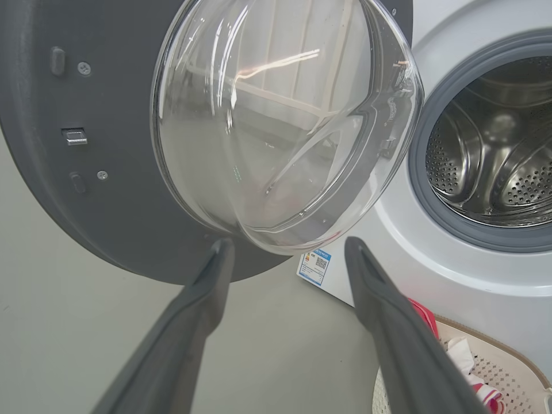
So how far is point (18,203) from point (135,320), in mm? 501
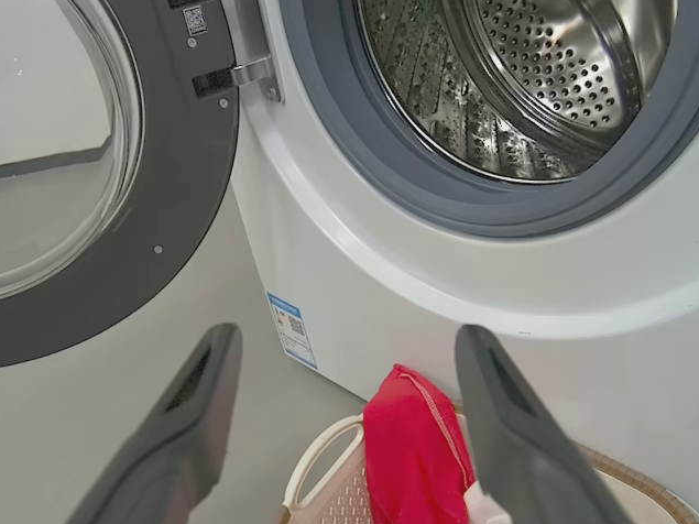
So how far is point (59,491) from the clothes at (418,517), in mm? 494
